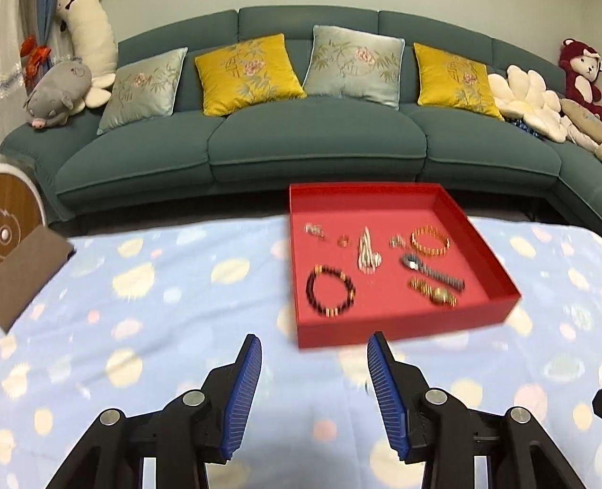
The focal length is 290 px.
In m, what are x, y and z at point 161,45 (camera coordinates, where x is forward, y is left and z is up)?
(1.151, 0.741, 1.061)

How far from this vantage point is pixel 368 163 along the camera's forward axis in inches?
34.51

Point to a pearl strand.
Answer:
(367, 254)

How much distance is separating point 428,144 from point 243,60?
0.822 m

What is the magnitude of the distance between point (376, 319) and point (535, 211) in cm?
139.6

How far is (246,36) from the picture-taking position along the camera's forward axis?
1.180m

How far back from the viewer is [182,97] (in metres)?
1.153

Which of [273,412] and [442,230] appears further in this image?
[442,230]

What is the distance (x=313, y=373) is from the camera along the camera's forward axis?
0.243 metres

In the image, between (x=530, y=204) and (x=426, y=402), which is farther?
(x=530, y=204)

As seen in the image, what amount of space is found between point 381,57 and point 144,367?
132.2 centimetres

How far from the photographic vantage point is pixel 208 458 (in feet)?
0.196

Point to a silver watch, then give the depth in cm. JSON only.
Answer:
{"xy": [432, 271], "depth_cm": 33.4}

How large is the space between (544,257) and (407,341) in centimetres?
30.8

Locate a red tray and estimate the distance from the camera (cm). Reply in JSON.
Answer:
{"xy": [404, 328], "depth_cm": 25.0}

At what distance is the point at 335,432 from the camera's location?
0.201m

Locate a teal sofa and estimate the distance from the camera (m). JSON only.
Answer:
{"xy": [314, 150], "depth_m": 0.852}

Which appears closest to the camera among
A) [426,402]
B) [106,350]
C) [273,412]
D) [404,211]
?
[426,402]

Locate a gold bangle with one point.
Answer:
(430,240)

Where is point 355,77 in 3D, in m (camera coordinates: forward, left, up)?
(1.068, -0.214, 0.702)

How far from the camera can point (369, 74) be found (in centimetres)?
105.6

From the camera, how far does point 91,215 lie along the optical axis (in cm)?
116.3

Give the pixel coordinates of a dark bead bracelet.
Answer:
(331, 292)
